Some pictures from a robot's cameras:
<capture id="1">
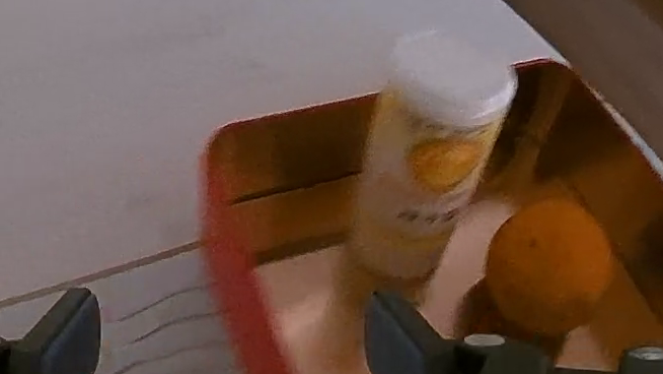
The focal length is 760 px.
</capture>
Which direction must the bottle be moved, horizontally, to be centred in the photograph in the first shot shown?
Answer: left
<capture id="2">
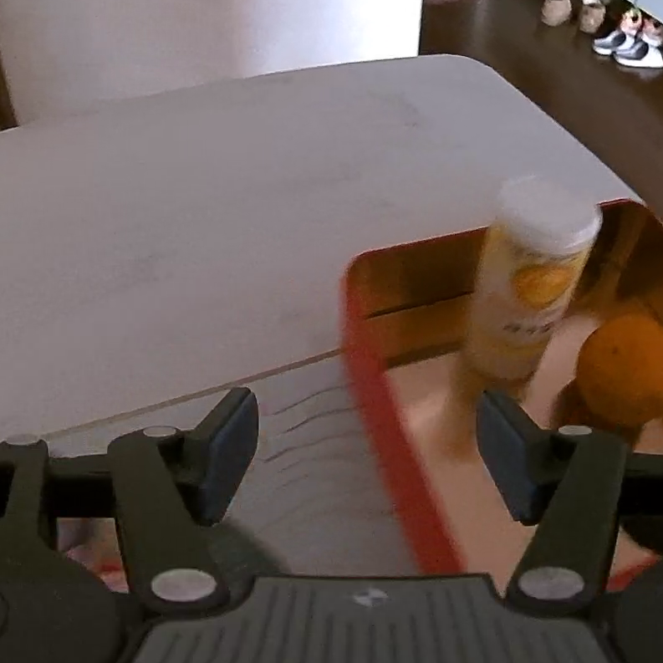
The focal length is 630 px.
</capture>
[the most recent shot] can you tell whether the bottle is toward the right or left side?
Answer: right
